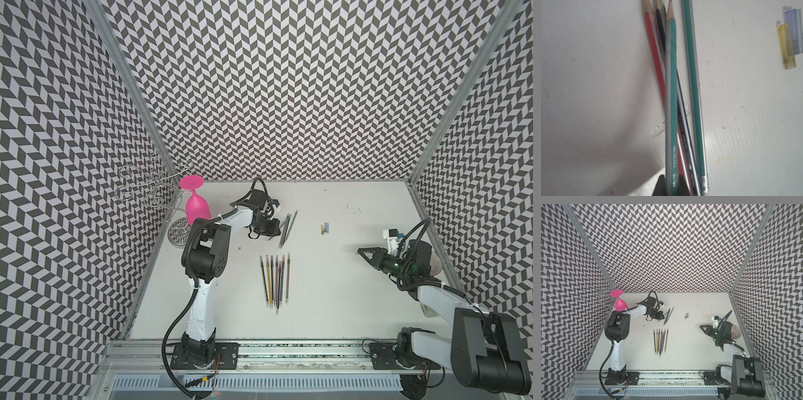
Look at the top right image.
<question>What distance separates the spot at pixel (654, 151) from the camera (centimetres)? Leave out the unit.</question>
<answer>10.5</answer>
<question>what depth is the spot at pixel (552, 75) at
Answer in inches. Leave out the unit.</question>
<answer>3.0</answer>
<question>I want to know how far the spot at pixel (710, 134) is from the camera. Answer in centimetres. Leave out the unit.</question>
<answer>13.0</answer>
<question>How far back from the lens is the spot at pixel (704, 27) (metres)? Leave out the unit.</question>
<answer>0.123</answer>
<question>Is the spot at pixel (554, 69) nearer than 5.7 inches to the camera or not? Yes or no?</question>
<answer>yes</answer>
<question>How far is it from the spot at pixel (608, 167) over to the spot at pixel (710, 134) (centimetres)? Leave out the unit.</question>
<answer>8.8</answer>
